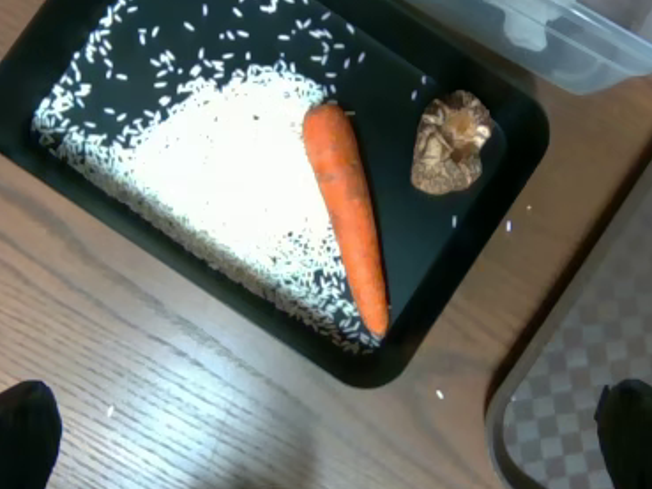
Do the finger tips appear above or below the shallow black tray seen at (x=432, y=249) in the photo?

In the photo, the finger tips are below the shallow black tray seen at (x=432, y=249).

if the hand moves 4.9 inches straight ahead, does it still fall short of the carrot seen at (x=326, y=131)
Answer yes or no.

Yes.

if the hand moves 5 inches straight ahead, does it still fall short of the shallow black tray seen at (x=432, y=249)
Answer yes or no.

Yes.

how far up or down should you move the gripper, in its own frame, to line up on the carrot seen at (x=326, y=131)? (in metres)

Shift 0.03 metres down.

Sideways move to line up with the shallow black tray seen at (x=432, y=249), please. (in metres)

Best guess: 0.06 metres right.

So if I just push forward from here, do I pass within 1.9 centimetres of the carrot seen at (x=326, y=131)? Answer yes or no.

No.

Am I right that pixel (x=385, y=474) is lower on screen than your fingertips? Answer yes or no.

Yes.

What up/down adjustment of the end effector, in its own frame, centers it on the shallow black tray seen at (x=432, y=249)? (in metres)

It's 0.10 metres down.

